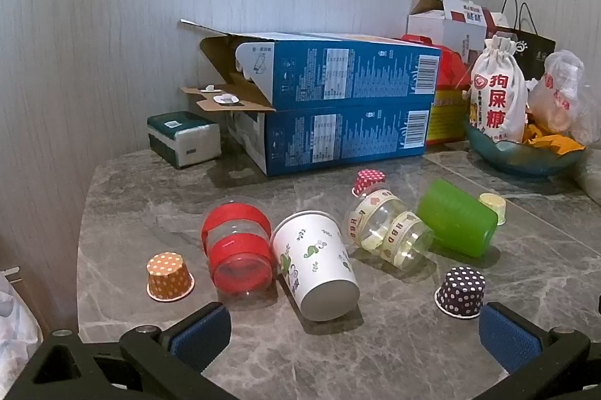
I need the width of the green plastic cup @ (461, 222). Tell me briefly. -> Close to 2.4 in.
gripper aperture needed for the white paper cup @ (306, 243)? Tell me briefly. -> 2.3 in wide.
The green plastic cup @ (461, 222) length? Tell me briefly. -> Best guess, 3.4 in.
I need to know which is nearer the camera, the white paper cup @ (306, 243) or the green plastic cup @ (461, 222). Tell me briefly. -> It looks like the white paper cup is nearer.
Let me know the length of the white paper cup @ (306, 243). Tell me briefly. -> Best guess, 3.9 in.
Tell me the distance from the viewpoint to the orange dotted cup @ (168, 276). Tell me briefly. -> It's about 12.6 in away.
